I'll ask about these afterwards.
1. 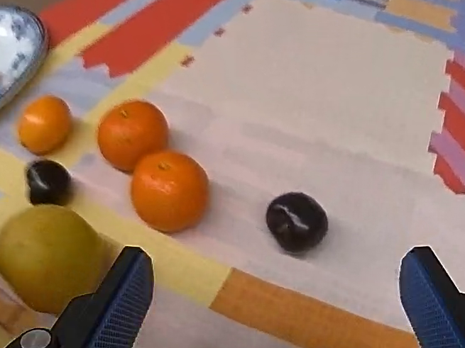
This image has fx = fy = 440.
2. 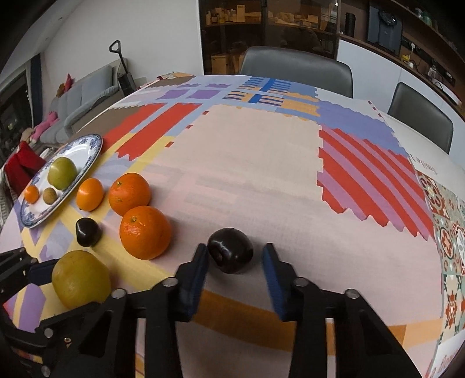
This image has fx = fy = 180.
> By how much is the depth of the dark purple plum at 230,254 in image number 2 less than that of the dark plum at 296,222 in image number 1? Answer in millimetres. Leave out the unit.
93
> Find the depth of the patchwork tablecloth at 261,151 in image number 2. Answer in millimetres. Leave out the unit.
201
